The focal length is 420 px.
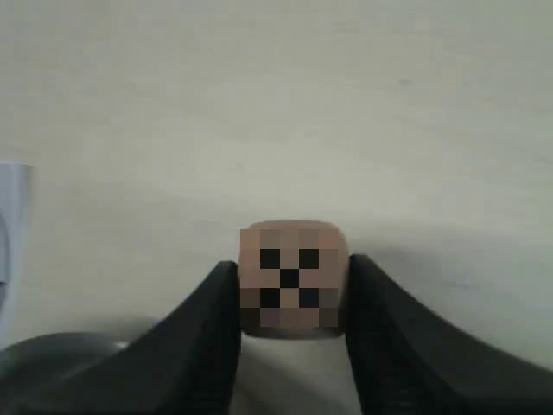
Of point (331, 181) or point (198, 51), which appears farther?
point (198, 51)

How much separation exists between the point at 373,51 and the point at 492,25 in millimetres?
47

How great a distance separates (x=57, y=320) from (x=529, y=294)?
0.673ft

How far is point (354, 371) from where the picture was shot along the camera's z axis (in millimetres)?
111

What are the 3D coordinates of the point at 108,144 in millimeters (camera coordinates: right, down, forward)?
(-82, -22, 211)

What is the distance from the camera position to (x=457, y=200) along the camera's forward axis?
16.8cm

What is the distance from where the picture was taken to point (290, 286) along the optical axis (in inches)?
4.28

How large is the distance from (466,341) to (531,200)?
112 millimetres

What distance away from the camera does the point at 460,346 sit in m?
0.070

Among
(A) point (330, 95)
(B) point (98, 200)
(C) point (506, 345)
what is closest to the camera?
(C) point (506, 345)

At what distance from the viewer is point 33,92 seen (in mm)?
225

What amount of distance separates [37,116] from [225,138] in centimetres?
10.5

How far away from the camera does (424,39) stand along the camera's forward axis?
18.0 centimetres

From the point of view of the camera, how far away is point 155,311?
0.194m

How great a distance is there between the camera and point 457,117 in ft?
0.566

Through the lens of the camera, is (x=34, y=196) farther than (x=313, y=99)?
Yes

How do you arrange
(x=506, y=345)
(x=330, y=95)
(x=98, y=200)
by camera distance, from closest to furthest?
1. (x=506, y=345)
2. (x=330, y=95)
3. (x=98, y=200)

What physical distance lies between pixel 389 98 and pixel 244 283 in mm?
110

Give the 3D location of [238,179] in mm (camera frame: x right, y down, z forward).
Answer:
(-17, -5, 192)

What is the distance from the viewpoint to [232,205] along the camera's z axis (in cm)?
19.1

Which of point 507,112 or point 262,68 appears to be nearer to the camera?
point 507,112

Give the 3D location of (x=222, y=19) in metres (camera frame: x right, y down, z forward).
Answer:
(-0.025, -0.081, 0.204)

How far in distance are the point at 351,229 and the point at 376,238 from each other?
0.011 m
